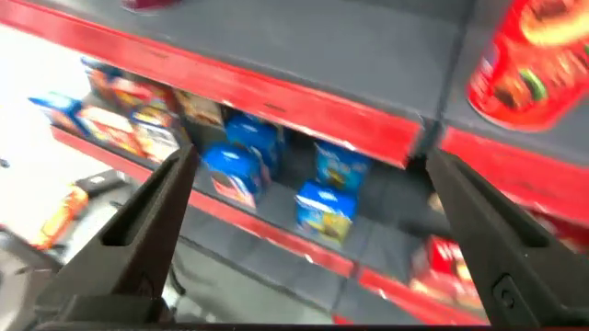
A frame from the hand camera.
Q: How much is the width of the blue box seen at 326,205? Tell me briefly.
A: My estimate is 103 millimeters.
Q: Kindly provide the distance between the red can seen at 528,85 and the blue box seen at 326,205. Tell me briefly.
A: Just about 350 millimeters.
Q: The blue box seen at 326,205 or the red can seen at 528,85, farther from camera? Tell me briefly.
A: Farther: the blue box
